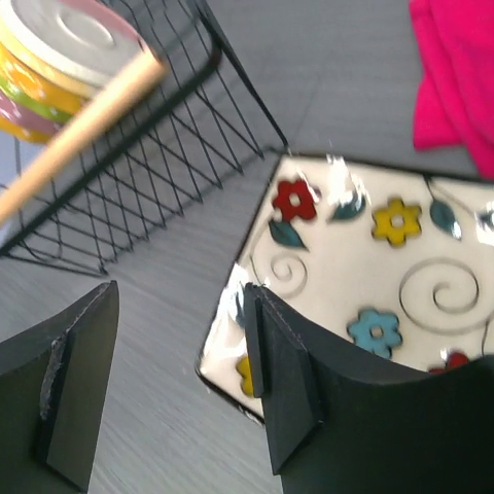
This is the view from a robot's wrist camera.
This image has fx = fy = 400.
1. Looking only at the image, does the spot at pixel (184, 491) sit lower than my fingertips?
Yes.
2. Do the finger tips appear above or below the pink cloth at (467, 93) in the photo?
The finger tips appear below the pink cloth at (467, 93) in the photo.
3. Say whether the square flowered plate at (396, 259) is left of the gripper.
No.
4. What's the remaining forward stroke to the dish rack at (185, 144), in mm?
About 331 millimetres.
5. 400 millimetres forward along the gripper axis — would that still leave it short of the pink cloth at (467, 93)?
No.
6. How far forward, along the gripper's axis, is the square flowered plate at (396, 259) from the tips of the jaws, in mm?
Roughly 90 millimetres ahead of the tips.
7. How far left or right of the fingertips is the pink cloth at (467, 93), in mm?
211 millimetres right, roughly.
